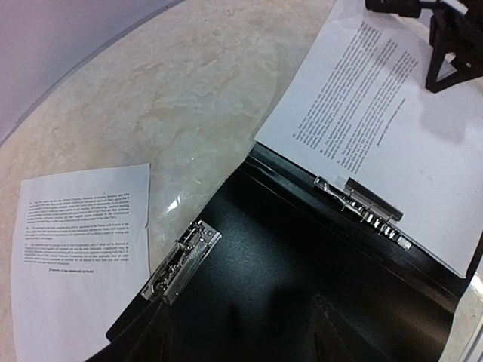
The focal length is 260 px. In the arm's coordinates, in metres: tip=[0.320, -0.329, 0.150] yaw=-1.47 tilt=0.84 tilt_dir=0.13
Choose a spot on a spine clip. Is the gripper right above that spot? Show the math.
Spine clip: at (362, 205)
Going straight down, the gripper lands at: (244, 293)
Error right in the picture ~ 0.121 m
Error up in the picture ~ 0.080 m
Picture right, in the arm's axes = (cos(yaw), sin(yaw)) = (cos(-1.47), sin(-1.47)) = (0.101, -0.995)
Picture up, in the arm's axes = (-sin(yaw), cos(yaw)) = (0.995, 0.101)
Move = error right * picture right + error up * picture up = 0.121 * (0.101, -0.995) + 0.080 * (0.995, 0.101) = (0.092, -0.112) m
Target = tip + move = (0.320, -0.329) + (0.092, -0.112) = (0.412, -0.441) m
Distance to move = sqrt(0.092**2 + (-0.112)**2) = 0.145 m
Lined up (within 0.02 m)? 0.145 >= 0.02, so no
